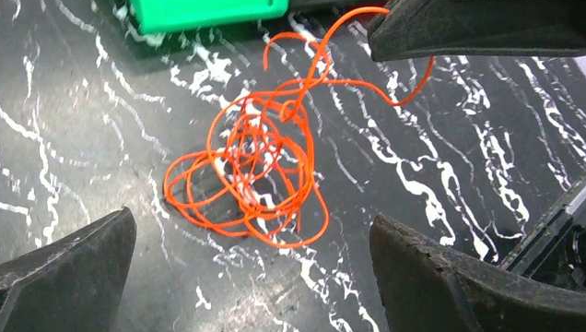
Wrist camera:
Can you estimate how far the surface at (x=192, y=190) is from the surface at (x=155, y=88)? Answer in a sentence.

Taking depth into account, the surface at (x=155, y=88) and the surface at (x=192, y=190) are 3.2 inches apart.

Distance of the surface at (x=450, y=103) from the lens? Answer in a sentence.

The z-distance from the camera to the surface at (x=450, y=103) is 16.9 inches.

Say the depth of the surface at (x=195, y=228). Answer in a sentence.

The image puts the surface at (x=195, y=228) at a depth of 10.4 inches.

